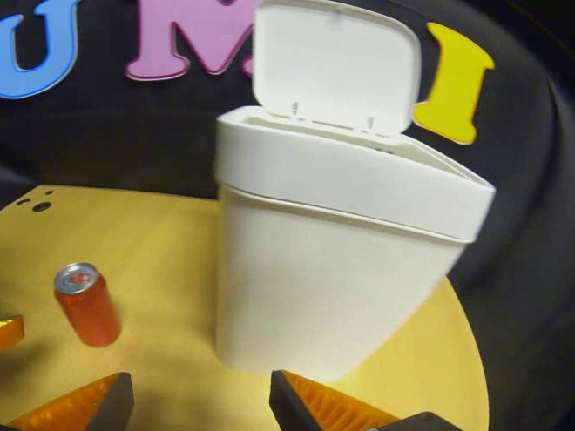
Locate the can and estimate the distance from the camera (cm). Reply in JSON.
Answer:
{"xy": [87, 305], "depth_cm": 21.8}

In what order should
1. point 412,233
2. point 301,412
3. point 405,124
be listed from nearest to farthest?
point 301,412, point 412,233, point 405,124

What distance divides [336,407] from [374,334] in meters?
0.161

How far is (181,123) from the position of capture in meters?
0.487

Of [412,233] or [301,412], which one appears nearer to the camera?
[301,412]

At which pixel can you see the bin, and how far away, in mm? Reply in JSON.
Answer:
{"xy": [324, 259], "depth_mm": 191}

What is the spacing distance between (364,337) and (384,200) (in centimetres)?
15.9

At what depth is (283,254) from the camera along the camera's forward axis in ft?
0.626

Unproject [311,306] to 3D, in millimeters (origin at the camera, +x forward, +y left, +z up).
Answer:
(219, -23, -83)

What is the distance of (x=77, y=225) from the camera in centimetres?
47.1

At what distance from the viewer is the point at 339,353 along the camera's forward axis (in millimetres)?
258

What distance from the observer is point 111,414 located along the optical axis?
2.82 inches

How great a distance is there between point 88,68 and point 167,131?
230 mm

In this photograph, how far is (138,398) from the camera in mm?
211

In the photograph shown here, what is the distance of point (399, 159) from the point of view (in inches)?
5.98

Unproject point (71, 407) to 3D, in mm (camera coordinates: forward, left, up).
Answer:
(62, 82, -89)

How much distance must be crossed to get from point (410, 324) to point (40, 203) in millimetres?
891

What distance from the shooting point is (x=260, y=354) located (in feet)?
0.871

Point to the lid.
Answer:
(333, 61)

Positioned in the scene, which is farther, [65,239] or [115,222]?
[115,222]
